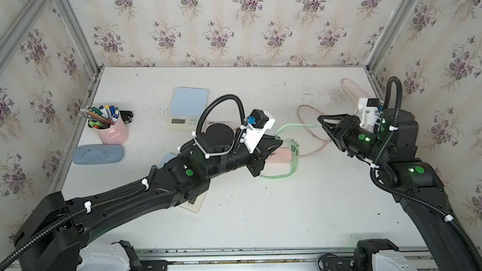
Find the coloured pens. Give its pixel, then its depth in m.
(101, 116), 0.940 m
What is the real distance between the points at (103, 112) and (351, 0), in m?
0.939
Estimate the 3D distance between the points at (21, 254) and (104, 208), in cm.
11.1
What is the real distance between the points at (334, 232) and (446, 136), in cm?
45.4
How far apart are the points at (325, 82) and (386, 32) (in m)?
0.295
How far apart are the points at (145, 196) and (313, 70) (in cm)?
93.5
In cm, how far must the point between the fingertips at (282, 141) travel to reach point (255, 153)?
10.8
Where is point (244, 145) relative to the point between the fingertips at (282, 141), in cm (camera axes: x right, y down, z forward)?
-9.4, -0.1, -6.2
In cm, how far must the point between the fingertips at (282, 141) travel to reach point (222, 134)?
20.0
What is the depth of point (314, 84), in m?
1.179
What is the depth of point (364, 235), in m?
0.807
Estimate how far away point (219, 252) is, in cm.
80.1
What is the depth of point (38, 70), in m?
0.900
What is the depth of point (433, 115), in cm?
93.3
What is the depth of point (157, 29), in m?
1.123
